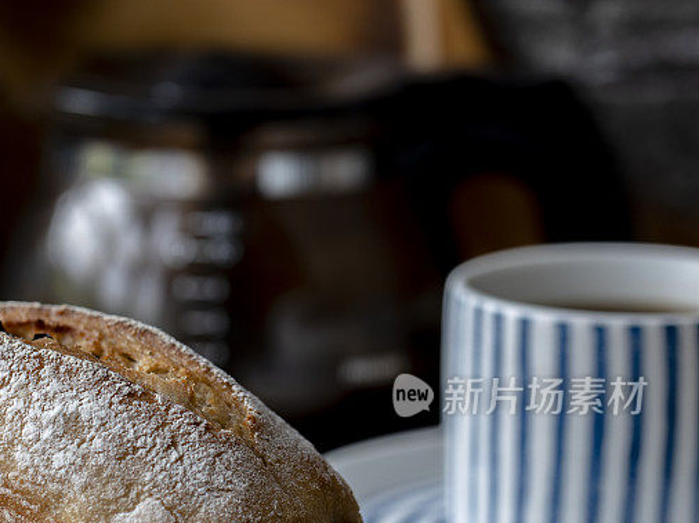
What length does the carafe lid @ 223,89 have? ~0.116 m
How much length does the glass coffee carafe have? ~0.198 m
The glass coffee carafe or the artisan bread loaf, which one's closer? The artisan bread loaf
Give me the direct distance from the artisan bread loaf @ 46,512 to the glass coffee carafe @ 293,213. ~0.226 m
